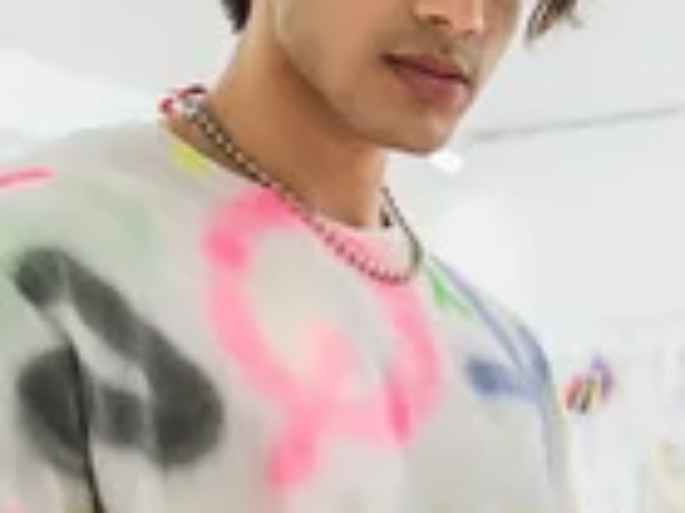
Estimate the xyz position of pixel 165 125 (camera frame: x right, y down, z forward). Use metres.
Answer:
(-0.07, -0.05, 0.95)

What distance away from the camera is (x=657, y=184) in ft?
14.7

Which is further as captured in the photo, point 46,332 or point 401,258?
point 401,258

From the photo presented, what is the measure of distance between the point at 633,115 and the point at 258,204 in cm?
370

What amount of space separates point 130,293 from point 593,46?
389 centimetres

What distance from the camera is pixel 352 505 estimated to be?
84cm

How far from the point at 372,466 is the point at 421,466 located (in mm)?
40

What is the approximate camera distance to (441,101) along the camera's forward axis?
0.95m

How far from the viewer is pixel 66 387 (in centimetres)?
79

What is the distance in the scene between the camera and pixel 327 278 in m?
0.90

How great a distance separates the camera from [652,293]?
4429 millimetres

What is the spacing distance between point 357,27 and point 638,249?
3.60 m

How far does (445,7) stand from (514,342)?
0.18 metres

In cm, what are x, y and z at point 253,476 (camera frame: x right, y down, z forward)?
(-3, 8, 82)

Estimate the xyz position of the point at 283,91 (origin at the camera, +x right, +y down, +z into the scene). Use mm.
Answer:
(-24, -70, 962)

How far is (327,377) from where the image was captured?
34.0 inches

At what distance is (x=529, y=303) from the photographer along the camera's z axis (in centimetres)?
466

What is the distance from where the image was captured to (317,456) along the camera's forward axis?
0.84 m

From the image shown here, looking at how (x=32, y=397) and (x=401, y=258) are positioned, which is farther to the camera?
(x=401, y=258)

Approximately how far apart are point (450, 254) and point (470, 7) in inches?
156
